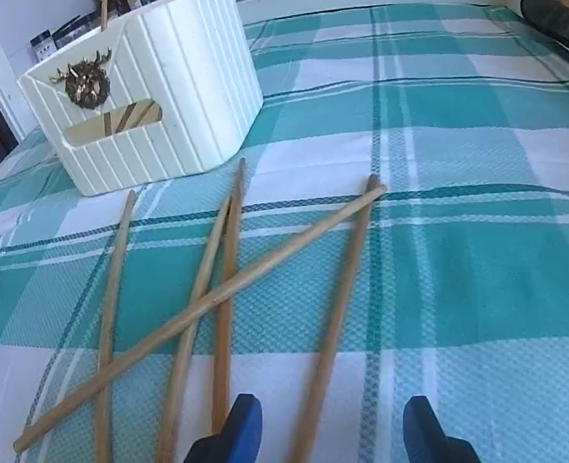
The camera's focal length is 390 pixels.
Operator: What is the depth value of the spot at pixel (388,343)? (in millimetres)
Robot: 144 millimetres
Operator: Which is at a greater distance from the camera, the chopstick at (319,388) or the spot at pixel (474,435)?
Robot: the chopstick at (319,388)
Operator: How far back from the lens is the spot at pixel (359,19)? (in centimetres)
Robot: 52.5 centimetres
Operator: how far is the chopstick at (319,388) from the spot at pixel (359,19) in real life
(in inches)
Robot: 21.8 inches
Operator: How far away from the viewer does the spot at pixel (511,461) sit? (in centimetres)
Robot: 9.7 centimetres
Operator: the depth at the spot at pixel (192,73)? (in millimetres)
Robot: 231 millimetres
